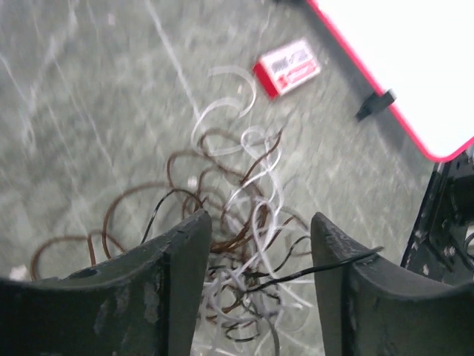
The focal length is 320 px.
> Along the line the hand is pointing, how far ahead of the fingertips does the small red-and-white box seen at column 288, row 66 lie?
7.5 inches
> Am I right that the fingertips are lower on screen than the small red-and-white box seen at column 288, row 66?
yes
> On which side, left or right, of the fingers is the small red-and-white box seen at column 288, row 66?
right
